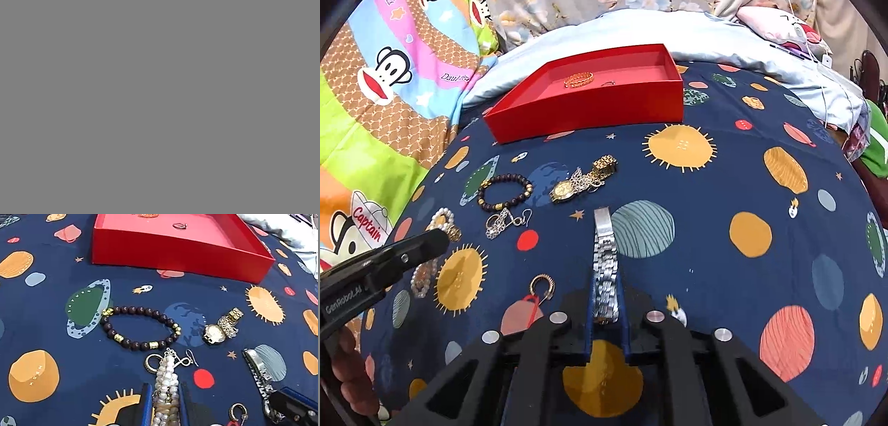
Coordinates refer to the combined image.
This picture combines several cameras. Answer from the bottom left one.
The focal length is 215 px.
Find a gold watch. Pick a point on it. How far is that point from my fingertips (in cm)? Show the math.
Where the fingertips would meet: at (164, 389), depth ≈ 13.1 cm
Gold watch: at (220, 328), depth ≈ 22.1 cm
Ahead = object depth - fingertip depth = 22.1 - 13.1 = 9.0 cm
Right of the fingertips ≈ 6.0 cm
Down from the fingertips ≈ -4.0 cm
Distance = sqrt(ahead^2 + right^2 + down^2) = sqrt(9.0^2 + 6.0^2 + (-4.0)^2) = 11.5 cm
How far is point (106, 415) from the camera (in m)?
0.148
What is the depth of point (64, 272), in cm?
22.1
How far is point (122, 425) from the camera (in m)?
0.080
